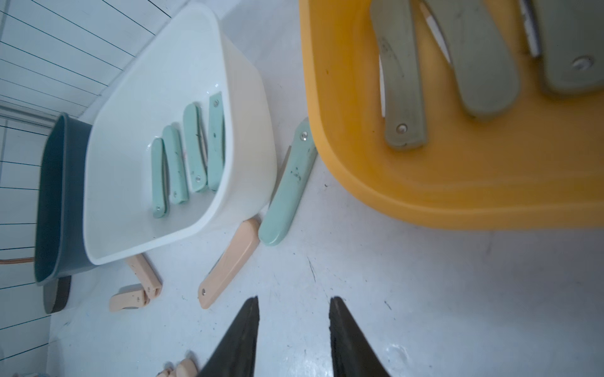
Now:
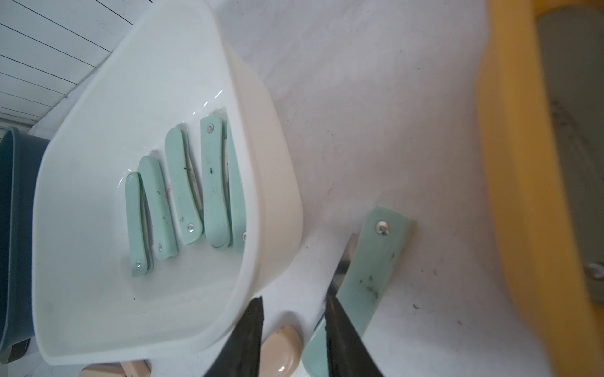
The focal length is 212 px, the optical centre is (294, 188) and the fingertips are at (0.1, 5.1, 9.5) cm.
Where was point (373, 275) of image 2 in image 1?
[298, 166]
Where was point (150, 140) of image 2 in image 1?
[171, 114]
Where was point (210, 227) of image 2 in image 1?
[211, 178]
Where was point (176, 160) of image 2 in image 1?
[190, 128]
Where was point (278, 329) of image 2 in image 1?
[245, 221]
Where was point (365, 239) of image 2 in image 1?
[294, 145]
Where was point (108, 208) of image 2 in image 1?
[138, 168]
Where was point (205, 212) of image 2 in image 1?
[209, 167]
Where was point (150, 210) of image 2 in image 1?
[169, 166]
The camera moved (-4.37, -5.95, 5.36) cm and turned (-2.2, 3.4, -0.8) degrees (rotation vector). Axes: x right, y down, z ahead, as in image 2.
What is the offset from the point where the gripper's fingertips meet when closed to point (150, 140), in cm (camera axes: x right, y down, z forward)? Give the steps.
Match in image 1: (171, 114)
Lens distortion: small, but non-square pixels can throw off triangulation
Depth ≈ 20.7 cm
Right of the camera ≈ -14.1 cm
Down from the camera ≈ -4.3 cm
From the fingertips = (right, down, depth) − fingertips = (-14.1, -4.3, 20.7) − (0.1, 5.1, 9.5) = (-14.2, -9.4, 11.2) cm
Would the fingertips close on that exact spot? no
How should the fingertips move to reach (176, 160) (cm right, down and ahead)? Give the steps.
Match in image 1: (190, 128)
Lens distortion: small, but non-square pixels can throw off triangulation
Depth ≈ 18.5 cm
Right of the camera = (x − centre x) × depth ÷ focal length = (176 − 294) × 18.5 ÷ 212 = -10.3 cm
Down from the camera = (y − centre y) × depth ÷ focal length = (160 − 188) × 18.5 ÷ 212 = -2.4 cm
From the fingertips = (right, down, depth) − fingertips = (-10.3, -2.4, 18.5) − (0.1, 5.1, 9.5) = (-10.4, -7.5, 9.0) cm
Would the fingertips close on that exact spot? no
